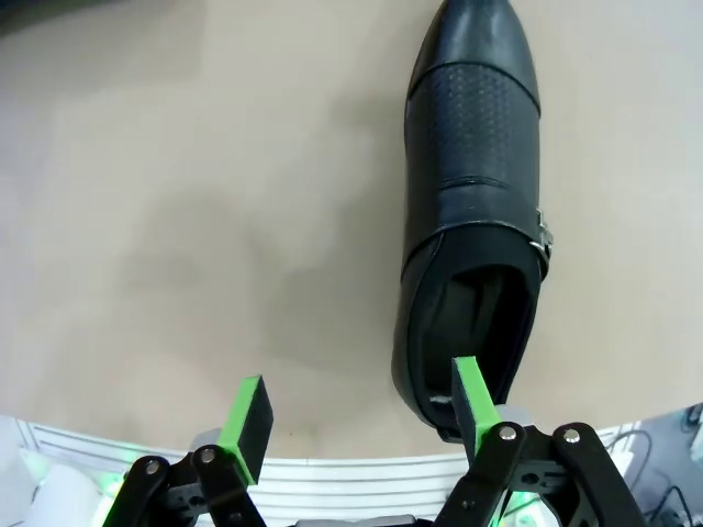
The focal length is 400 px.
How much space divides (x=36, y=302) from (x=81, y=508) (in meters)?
0.39

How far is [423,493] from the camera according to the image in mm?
511

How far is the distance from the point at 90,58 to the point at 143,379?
0.25 meters

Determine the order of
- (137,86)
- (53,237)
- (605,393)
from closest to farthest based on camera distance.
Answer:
(137,86) < (53,237) < (605,393)

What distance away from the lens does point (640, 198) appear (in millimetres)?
260

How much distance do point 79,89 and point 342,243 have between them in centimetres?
22.5

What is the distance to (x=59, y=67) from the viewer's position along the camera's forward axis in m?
0.21

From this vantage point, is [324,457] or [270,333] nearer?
[270,333]

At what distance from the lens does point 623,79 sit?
23.2 cm

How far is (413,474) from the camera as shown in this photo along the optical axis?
1.632ft

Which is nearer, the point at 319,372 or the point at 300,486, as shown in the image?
the point at 319,372

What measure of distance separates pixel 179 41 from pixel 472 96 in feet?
0.62

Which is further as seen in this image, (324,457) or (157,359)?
(324,457)

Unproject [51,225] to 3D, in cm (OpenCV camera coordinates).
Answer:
(-23.4, -3.4, 24.8)

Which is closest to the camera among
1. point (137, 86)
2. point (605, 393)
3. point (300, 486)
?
point (137, 86)

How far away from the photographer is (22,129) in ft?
0.73

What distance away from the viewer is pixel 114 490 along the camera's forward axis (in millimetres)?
466

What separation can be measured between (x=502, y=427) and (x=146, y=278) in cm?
25.6

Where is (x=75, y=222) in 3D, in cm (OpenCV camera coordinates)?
(-20.7, -3.6, 24.9)

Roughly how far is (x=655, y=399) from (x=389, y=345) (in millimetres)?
312

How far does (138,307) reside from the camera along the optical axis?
270 millimetres

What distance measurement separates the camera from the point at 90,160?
0.24m

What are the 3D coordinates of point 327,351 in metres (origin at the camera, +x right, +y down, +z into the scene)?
(-0.017, 0.060, 0.286)
